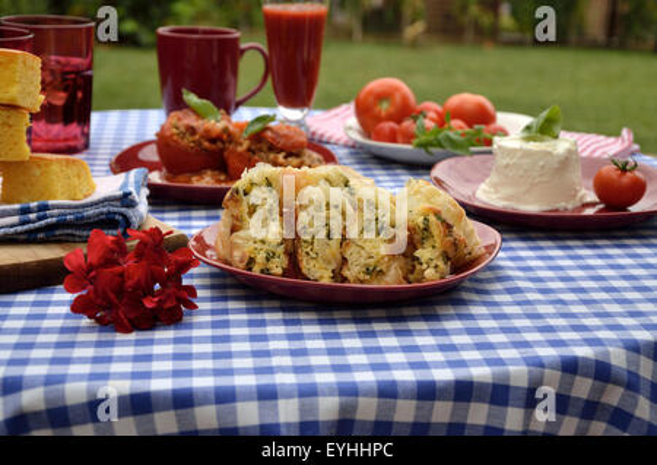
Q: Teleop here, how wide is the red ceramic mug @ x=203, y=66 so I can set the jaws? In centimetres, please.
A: About 11.2 cm across.
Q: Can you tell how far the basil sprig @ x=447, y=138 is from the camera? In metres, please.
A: Approximately 1.188 m.
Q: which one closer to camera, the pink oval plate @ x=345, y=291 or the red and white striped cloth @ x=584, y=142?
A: The pink oval plate is nearer the lens.
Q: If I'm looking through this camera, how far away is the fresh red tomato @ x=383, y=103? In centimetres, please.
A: Around 129.3 cm.
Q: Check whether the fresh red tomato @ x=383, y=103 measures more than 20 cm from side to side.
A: Nope
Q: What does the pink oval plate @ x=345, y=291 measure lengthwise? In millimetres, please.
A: Somewhere around 203 mm.
